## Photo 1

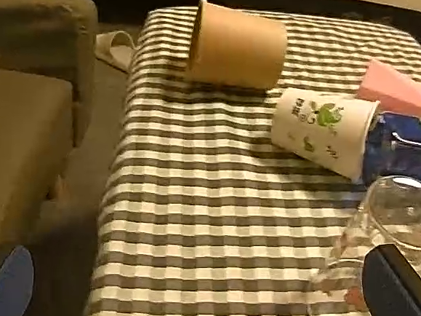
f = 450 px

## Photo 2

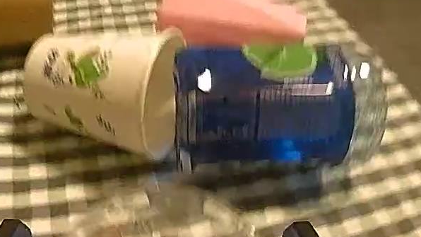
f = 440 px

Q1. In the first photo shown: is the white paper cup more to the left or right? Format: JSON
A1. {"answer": "right"}

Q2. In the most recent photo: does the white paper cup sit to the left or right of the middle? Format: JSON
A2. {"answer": "left"}

